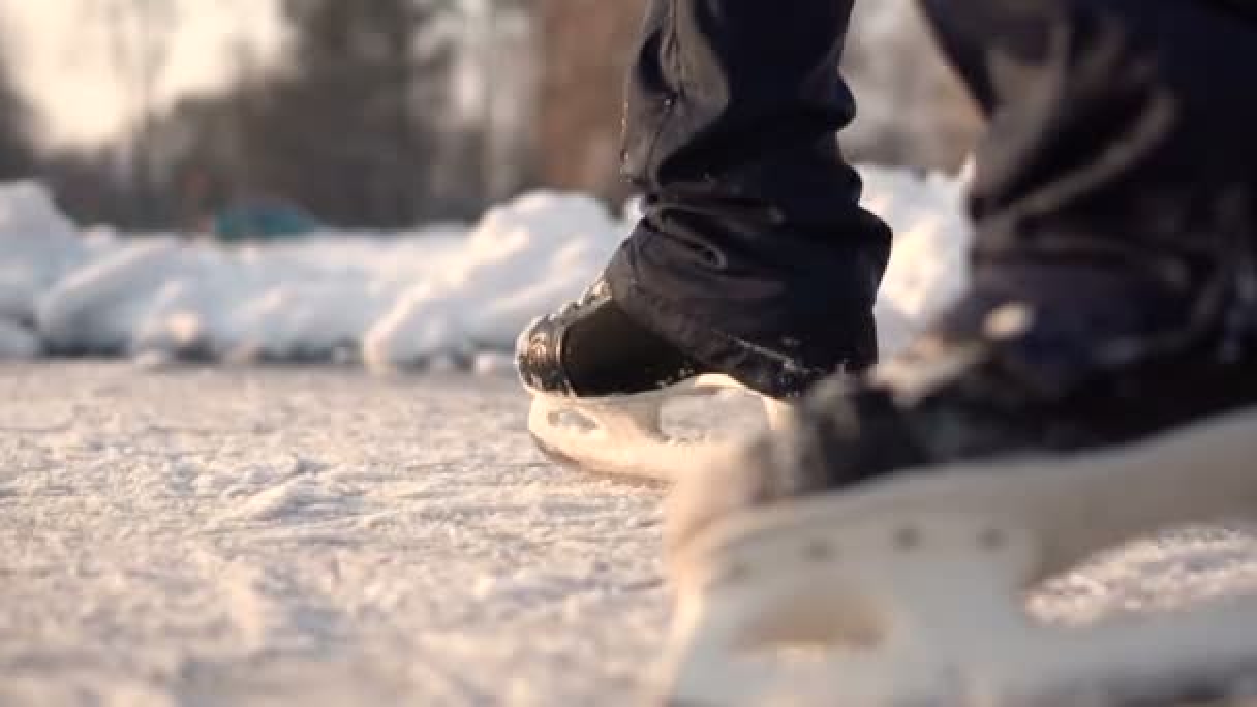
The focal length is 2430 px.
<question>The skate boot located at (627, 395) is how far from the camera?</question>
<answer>2.22 meters.</answer>
